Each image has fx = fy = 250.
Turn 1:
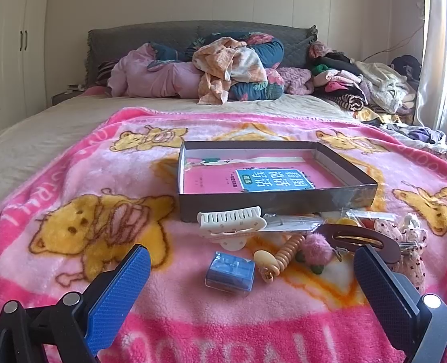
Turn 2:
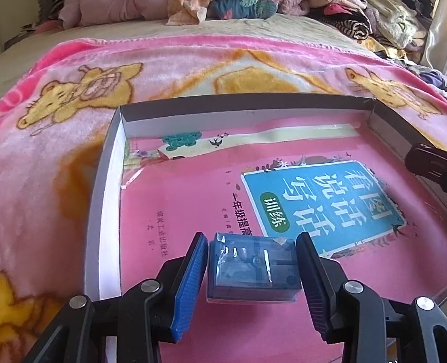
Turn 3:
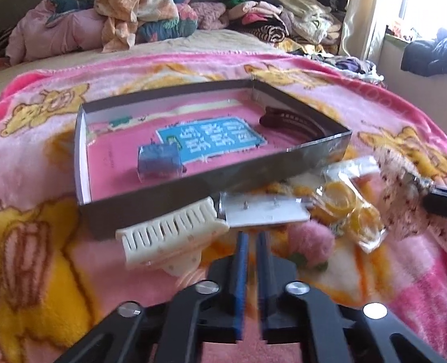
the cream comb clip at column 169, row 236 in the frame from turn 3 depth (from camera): 0.16 meters
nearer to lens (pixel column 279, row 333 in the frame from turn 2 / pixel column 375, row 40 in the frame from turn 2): pixel column 279, row 333 in the frame from turn 2
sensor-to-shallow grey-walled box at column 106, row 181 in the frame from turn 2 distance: 0.15 meters
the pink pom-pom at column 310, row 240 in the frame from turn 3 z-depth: 0.17 meters
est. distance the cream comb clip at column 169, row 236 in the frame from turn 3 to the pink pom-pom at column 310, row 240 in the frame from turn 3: 0.10 meters
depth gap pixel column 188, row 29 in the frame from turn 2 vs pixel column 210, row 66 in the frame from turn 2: 0.32 meters
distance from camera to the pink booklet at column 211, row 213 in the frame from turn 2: 0.17 meters
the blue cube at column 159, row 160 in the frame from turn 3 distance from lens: 0.23 meters
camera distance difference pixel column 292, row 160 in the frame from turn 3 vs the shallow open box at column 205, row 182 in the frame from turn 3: 0.04 meters
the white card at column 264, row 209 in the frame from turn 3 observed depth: 0.20 meters
